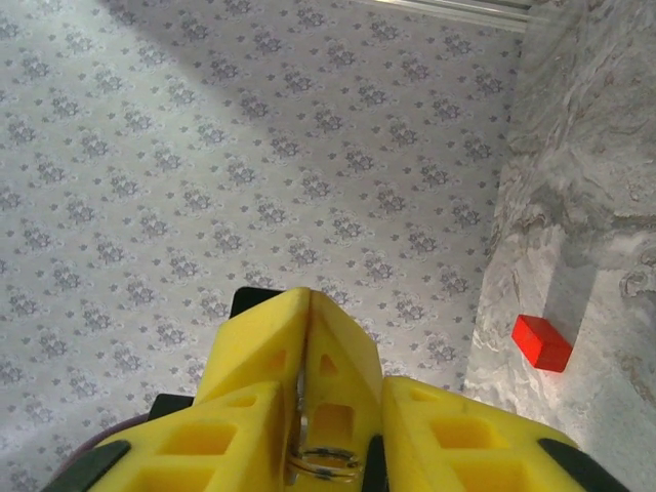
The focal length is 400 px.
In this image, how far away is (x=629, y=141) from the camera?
1.150 feet

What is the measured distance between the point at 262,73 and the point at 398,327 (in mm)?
495

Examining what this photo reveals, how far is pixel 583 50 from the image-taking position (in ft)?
1.485

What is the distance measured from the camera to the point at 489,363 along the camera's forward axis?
549mm

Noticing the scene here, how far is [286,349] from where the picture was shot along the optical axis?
91mm

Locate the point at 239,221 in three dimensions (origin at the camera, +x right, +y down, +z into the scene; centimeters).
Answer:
(-15.3, -4.2, 68.2)

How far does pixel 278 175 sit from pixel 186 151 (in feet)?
0.544

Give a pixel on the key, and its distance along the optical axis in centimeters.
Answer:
(301, 402), 9.4 centimeters

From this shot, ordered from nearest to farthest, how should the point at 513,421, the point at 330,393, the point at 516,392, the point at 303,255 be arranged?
the point at 513,421 < the point at 330,393 < the point at 516,392 < the point at 303,255

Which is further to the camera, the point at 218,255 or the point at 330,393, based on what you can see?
the point at 218,255

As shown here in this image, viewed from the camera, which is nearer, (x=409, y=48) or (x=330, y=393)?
(x=330, y=393)

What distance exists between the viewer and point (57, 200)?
0.686m

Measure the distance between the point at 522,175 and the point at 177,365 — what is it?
24.25 inches

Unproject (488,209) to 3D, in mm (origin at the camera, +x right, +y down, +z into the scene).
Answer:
(269, -63, 676)

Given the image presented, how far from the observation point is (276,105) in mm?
690

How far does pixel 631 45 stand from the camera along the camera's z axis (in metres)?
0.373

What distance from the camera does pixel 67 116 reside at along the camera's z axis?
2.273ft

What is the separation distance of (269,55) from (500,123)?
1.368 ft
